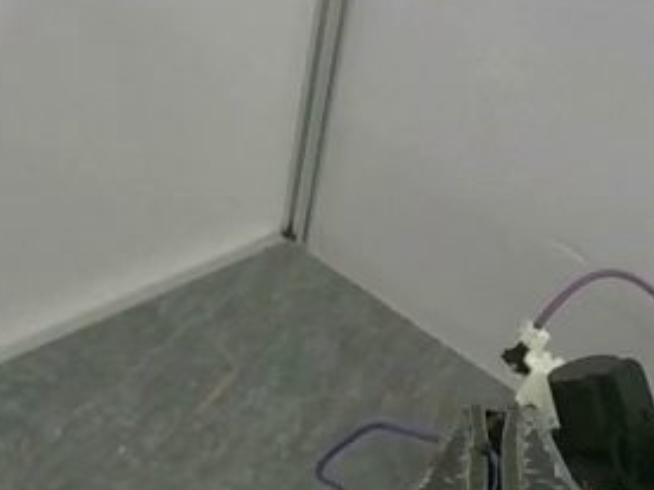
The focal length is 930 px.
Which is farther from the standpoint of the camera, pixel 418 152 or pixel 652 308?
pixel 418 152

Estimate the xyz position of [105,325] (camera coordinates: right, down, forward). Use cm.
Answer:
(-22.5, 8.5, 102.1)

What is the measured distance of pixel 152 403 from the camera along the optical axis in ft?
3.07

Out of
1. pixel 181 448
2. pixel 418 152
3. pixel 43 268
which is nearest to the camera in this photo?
pixel 181 448

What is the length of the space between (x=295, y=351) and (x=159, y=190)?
22.4cm

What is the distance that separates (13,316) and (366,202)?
16.26 inches

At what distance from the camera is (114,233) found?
1.03 metres

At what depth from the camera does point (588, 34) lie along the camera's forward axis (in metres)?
0.88

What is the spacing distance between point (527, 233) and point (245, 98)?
0.34 metres

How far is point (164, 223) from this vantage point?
107.7cm

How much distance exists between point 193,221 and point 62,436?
0.31 metres

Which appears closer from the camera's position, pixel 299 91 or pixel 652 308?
pixel 652 308

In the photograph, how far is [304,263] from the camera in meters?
1.17

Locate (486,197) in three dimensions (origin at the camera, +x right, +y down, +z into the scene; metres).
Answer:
(0.178, -0.053, 1.028)

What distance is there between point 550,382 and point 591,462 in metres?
0.06

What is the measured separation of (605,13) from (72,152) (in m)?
0.52

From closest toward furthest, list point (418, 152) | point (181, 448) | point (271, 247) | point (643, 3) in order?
point (643, 3) → point (181, 448) → point (418, 152) → point (271, 247)

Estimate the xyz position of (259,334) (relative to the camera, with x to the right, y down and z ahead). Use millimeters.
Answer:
(-70, 99, 1041)

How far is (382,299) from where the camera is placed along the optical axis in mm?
1146

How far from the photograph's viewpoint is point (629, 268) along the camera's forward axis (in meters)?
0.93

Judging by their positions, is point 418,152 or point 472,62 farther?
point 418,152

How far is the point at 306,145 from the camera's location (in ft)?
3.86

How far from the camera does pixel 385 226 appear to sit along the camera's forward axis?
115.0cm
